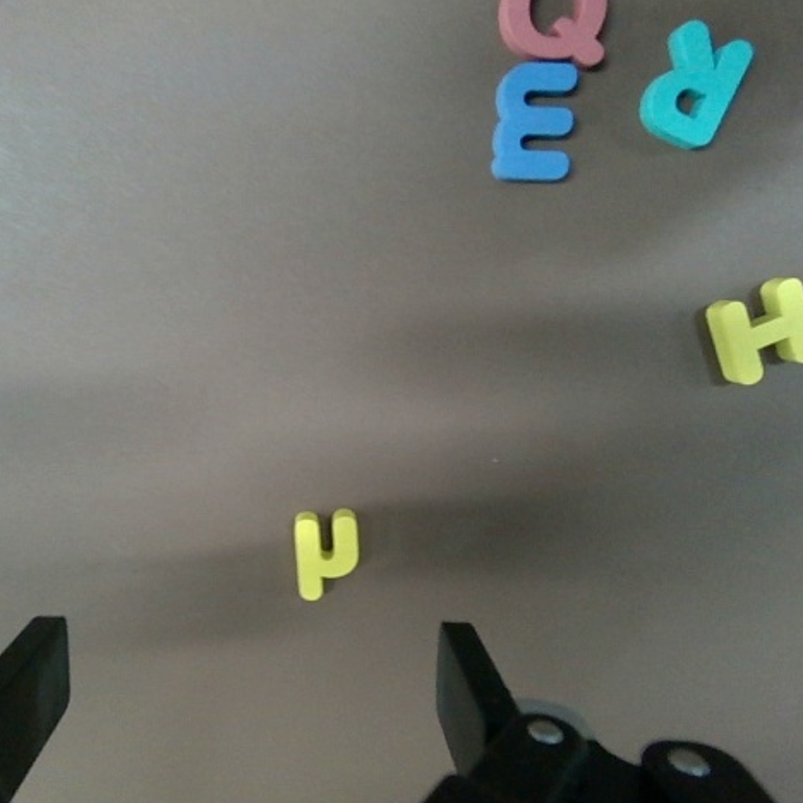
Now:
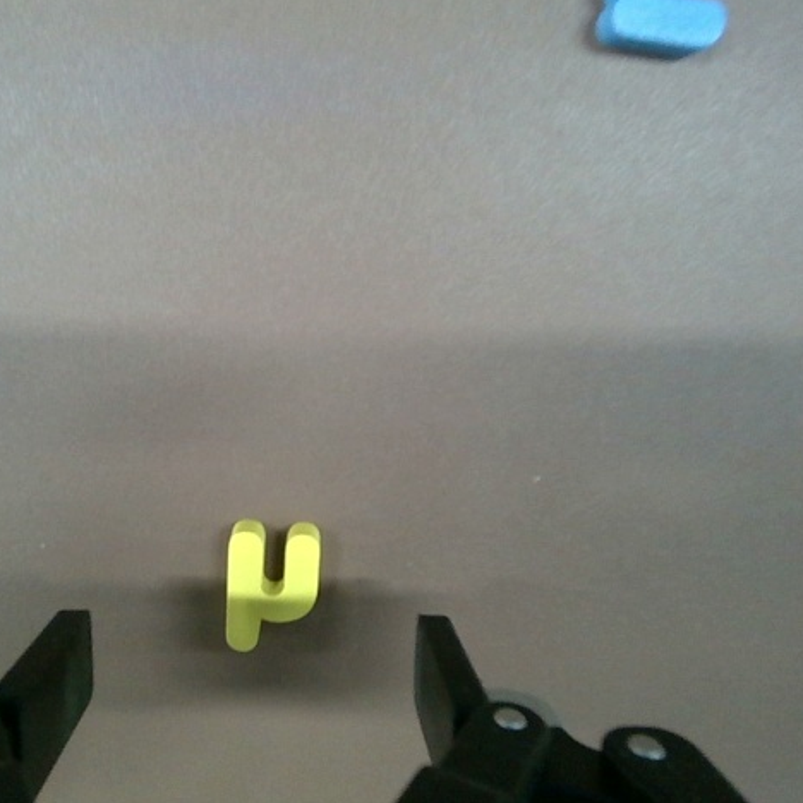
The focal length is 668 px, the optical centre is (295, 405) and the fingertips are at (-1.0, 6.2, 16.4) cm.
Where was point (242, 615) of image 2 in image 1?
[308, 575]
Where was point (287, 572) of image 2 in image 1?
[336, 543]
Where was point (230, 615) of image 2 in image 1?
[300, 576]
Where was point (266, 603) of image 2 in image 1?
[323, 566]
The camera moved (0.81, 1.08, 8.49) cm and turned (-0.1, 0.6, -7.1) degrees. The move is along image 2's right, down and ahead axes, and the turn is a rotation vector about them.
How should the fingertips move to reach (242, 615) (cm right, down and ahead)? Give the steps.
In image 1: (308, 575)
Lens distortion: small
Without the rotation = (308, 575) rotated by (0.1, -0.6, 7.1) degrees = (280, 574)
Parallax in y = 574 - 615 = -41 px
Pixels from centre = 574 - 405 = 169 px
Depth = (focal length × move down - pixels from centre × move ahead) / parallax = (668 × 1.08 - 169 × 8.49) / (-41) = (721.44 - 1434.81) / (-41) = -713.37 / (-41) = 17.4 cm
Right of the camera = (x - centre x) × depth / focal length = (242 - 295) × 17.4 / 668 = -1.4 cm
Down from the camera = (y - centre y) × depth / focal length = (615 - 405) × 17.4 / 668 = 5.5 cm
Offset = (right, down, depth) - fingertips = (-1.4, 5.5, 17.4) - (-1.0, 6.2, 16.4) = (-0.4, -0.7, 1.0) cm
Between the fingers? maybe
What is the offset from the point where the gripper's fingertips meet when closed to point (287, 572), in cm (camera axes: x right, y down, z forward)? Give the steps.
In image 1: (336, 543)
Lens distortion: small
Without the rotation = (336, 543) rotated by (0.1, -0.6, 7.1) degrees = (312, 545)
Parallax in y = 545 - 572 = -27 px
Pixels from centre = 545 - 405 = 140 px
Depth = (focal length × move down - pixels from centre × move ahead) / parallax = (668 × 1.08 - 140 × 8.49) / (-27) = (721.44 - 1188.6) / (-27) = -467.16 / (-27) = 17.3 cm
Right of the camera = (x - centre x) × depth / focal length = (287 - 295) × 17.3 / 668 = -0.2 cm
Down from the camera = (y - centre y) × depth / focal length = (572 - 405) × 17.3 / 668 = 4.3 cm
Offset = (right, down, depth) - fingertips = (-0.2, 4.3, 17.3) - (-1.0, 6.2, 16.4) = (0.8, -1.9, 0.9) cm
Between the fingers? maybe
